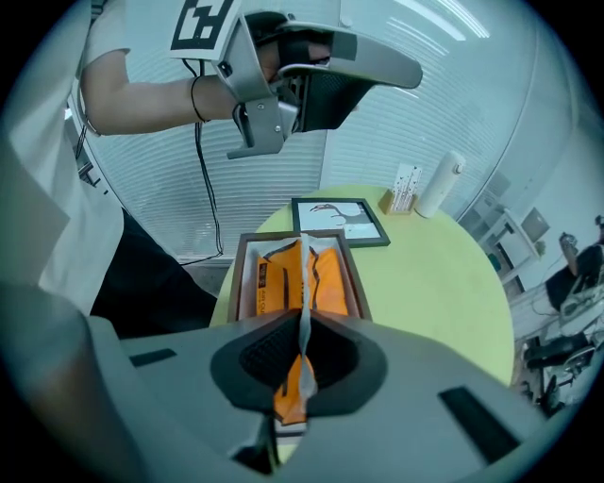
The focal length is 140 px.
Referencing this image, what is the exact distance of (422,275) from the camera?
22.7 centimetres

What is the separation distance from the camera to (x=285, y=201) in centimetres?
57.5

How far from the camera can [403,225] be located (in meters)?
0.312

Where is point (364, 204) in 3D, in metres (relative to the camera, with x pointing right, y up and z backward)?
(0.158, 0.088, -0.337)

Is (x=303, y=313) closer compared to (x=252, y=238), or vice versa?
(x=303, y=313)

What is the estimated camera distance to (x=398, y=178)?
284 mm

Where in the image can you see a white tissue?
(304, 283)

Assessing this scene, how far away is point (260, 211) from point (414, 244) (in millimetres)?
568

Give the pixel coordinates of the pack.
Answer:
[330, 283]

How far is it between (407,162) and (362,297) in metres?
0.596

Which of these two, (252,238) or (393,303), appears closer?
(252,238)

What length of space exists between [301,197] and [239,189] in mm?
308

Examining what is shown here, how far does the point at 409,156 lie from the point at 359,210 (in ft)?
1.240

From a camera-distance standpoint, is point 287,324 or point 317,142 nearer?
point 287,324

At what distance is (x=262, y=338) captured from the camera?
0.062 metres

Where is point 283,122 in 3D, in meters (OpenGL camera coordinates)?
(-0.015, 0.097, -0.098)

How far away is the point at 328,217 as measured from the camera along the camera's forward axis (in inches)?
11.99

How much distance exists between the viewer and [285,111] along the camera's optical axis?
0.091 m

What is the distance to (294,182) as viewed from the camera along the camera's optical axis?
510 millimetres
